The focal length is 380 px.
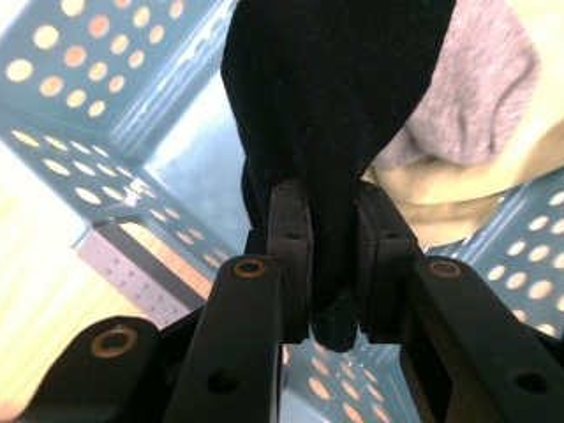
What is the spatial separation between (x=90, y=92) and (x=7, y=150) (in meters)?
0.058

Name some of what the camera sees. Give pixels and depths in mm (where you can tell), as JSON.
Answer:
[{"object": "black cloth", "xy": [332, 97]}, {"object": "basket", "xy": [59, 115], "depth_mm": 165}, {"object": "grey cloth", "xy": [480, 90], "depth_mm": 157}]

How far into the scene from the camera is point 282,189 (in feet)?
0.351

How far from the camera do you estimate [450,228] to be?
7.00 inches

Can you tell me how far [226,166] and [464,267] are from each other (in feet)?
0.476

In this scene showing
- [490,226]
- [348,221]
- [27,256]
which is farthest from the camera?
[27,256]

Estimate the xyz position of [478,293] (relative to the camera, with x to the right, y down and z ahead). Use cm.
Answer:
(3.6, 1.5, 6.8)

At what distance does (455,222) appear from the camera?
17.8 centimetres

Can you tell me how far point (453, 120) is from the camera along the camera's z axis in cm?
16.0

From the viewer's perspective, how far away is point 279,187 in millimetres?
109

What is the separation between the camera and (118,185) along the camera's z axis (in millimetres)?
163

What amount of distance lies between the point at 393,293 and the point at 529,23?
162mm

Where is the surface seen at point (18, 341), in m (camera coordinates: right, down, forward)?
(-0.142, 0.070, 0.211)

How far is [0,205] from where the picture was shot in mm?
211

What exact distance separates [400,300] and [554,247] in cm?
10.8

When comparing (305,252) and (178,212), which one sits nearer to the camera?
(305,252)

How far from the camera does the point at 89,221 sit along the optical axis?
0.123 m

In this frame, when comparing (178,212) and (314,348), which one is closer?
(314,348)
